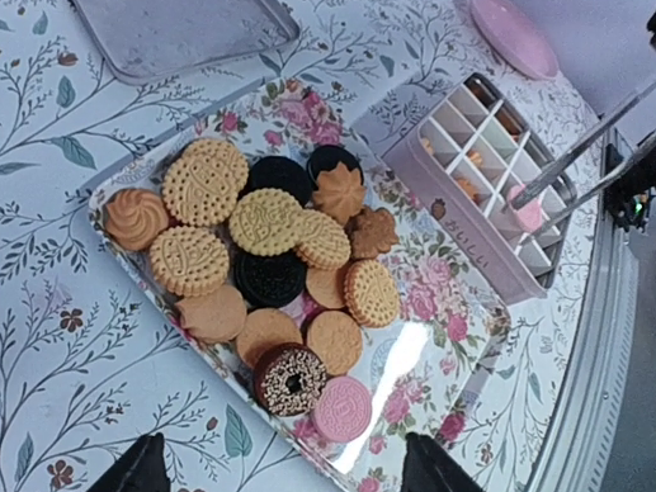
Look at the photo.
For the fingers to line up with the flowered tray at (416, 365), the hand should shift 3.8 inches right.
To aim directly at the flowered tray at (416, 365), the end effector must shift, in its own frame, down.
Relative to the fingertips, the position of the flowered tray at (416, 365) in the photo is higher.
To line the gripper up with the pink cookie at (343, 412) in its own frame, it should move 1.5 inches right and 5.0 inches down.
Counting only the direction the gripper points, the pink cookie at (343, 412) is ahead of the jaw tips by 5.0 inches.
